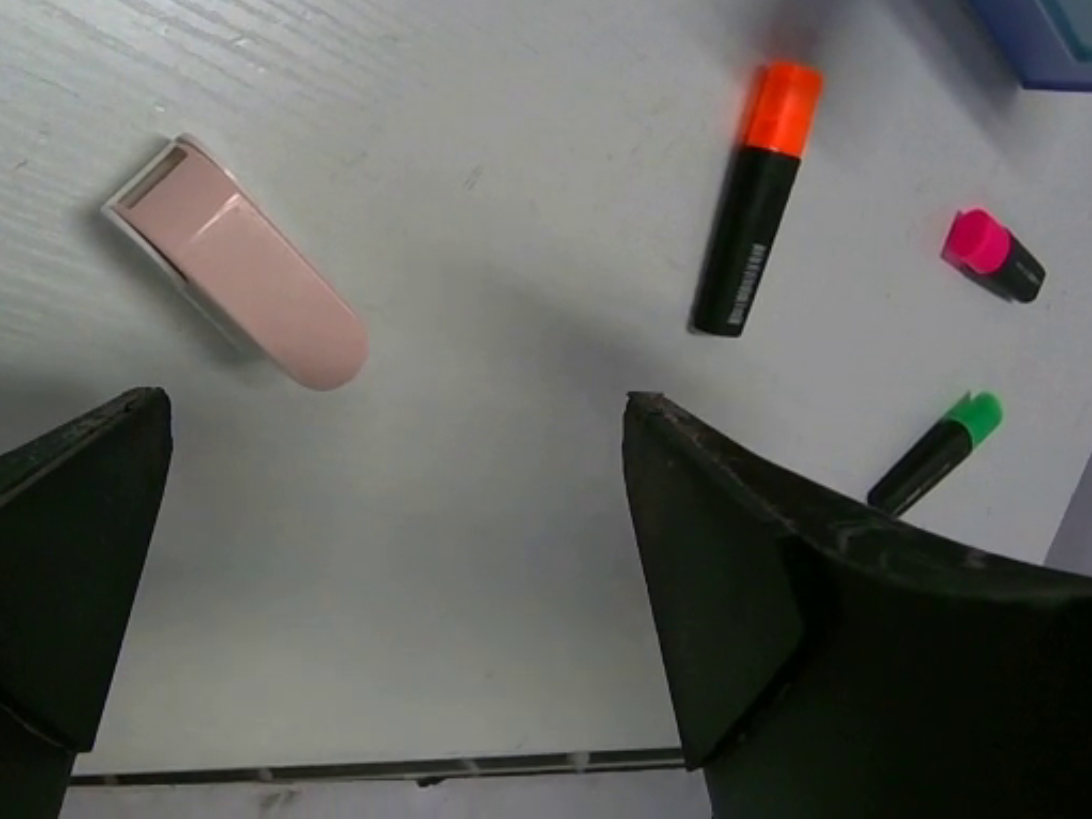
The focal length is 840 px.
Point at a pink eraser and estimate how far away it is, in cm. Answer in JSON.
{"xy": [236, 259], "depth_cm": 18.8}
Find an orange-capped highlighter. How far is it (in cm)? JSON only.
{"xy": [753, 202], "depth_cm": 31.5}
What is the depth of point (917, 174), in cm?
39.8
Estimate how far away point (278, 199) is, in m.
0.225
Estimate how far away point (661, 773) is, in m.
0.403
